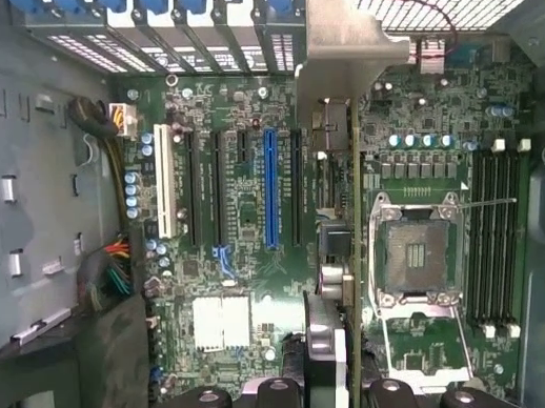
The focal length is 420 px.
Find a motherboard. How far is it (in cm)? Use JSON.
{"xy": [239, 203], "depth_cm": 32.9}
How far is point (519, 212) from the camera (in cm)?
33.3
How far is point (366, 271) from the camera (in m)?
0.34
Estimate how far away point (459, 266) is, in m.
0.34
